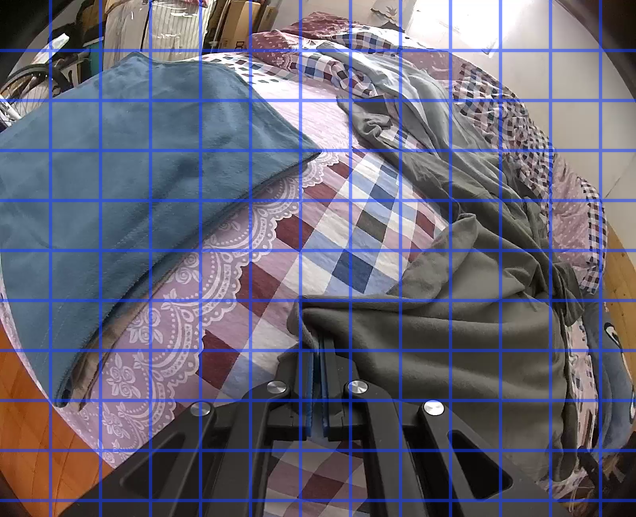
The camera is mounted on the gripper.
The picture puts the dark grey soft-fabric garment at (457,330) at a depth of 149 mm.
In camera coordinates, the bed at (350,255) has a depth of 169 mm.
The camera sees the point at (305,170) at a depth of 194 mm.
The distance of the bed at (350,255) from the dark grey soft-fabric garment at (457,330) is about 95 mm.
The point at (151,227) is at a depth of 106 mm.
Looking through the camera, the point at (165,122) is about 125 mm away.
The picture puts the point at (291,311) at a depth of 132 mm.
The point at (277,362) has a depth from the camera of 127 mm.
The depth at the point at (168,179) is 111 mm.
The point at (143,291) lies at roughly 108 mm from the camera.
